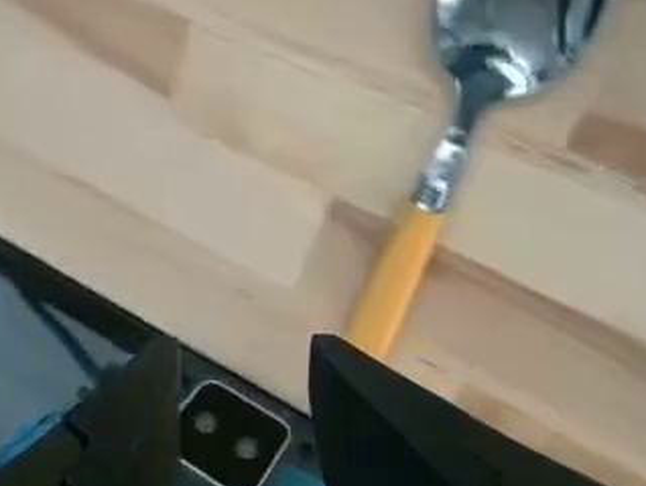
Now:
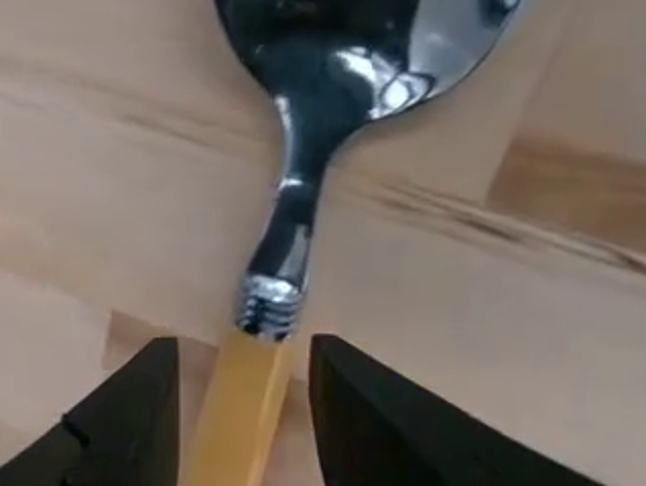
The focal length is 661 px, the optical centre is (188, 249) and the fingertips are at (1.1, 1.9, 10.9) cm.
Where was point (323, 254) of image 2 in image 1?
[466, 171]
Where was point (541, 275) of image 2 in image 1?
[593, 192]
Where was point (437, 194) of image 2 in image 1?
[539, 142]
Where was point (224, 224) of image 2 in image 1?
[413, 151]
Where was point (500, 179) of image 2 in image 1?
[574, 135]
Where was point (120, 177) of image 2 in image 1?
[361, 120]
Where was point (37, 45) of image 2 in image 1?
[327, 41]
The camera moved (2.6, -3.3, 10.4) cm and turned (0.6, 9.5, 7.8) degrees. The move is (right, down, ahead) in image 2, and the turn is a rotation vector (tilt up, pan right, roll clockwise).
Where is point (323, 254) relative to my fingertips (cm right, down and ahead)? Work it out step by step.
In image 1: (466, 171)
Lens distortion: small
With the camera's turn undone = (466, 171) rotated by (-0.6, -9.5, -7.8) degrees = (333, 154)
Disparity in y = 154 - 254 = -100 px
Pixels from centre = 154 - 249 = -95 px
Depth = (focal length * move down - pixels from centre * move ahead) / disparity = (661 * (-3.3) - (-95) * 10.4) / (-100) = (-2181.3 - (-988)) / (-100) = -1193.3 / (-100) = 11.9 cm
Right of the camera = (x - centre x) * depth / focal length = (323 - 188) * 11.9 / 661 = 2.4 cm
Down from the camera = (y - centre y) * depth / focal length = (254 - 249) * 11.9 / 661 = 0.1 cm
Offset = (right, down, depth) - fingertips = (2.4, 0.1, 11.9) - (1.1, 1.9, 10.9) = (1.3, -1.8, 1.0) cm
If I closed now, would that point be between the fingertips? no
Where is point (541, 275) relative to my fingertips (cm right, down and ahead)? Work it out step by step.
In image 1: (593, 192)
Lens distortion: small
With the camera's turn undone = (593, 192) rotated by (-0.6, -9.5, -7.8) degrees = (445, 160)
Disparity in y = 160 - 275 = -115 px
Pixels from centre = 160 - 249 = -89 px
Depth = (focal length * move down - pixels from centre * move ahead) / disparity = (661 * (-3.3) - (-89) * 10.4) / (-115) = (-2181.3 - (-925.6)) / (-115) = -1255.7 / (-115) = 10.9 cm
Right of the camera = (x - centre x) * depth / focal length = (541 - 188) * 10.9 / 661 = 5.8 cm
Down from the camera = (y - centre y) * depth / focal length = (275 - 249) * 10.9 / 661 = 0.4 cm
Offset = (right, down, depth) - fingertips = (5.8, 0.4, 10.9) - (1.1, 1.9, 10.9) = (4.7, -1.5, 0.0) cm
If I closed now, would that point be between the fingertips? maybe
